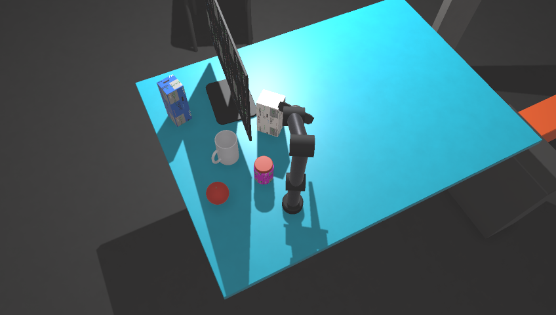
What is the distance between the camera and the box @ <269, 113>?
144 cm

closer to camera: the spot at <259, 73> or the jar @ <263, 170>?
the jar @ <263, 170>

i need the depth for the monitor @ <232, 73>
136 cm

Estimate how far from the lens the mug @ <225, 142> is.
148 cm

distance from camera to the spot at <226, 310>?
190 cm

